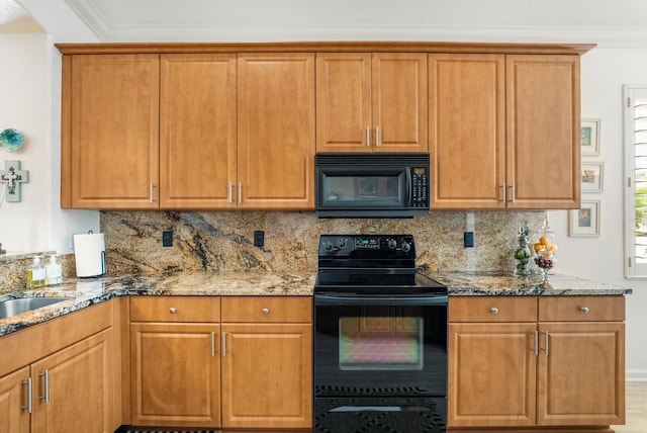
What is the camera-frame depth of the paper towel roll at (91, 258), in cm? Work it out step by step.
Opposite edges: (89, 232), (89, 277)
Real span across the view ≈ 28.0 cm
Apparent span = 277 - 232 = 45 px
Focal length ≈ 370 px
Distance = focal length × real span / apparent span = 370 × 28.0 / 45 = 230.2 cm
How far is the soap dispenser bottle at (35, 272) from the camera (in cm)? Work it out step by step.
Opposite edges: (36, 255), (36, 288)
Real span across the view ≈ 17.7 cm
Apparent span = 288 - 255 = 33 px
Distance = focal length × real span / apparent span = 370 × 17.7 / 33 = 198.5 cm
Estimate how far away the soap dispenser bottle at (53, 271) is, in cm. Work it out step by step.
Opposite edges: (52, 254), (54, 285)
Real span across the view ≈ 17.4 cm
Apparent span = √((54 - 52)² + (285 - 254)²) = 31 px
Distance = focal length × real span / apparent span = 370 × 17.4 / 31 = 207.7 cm
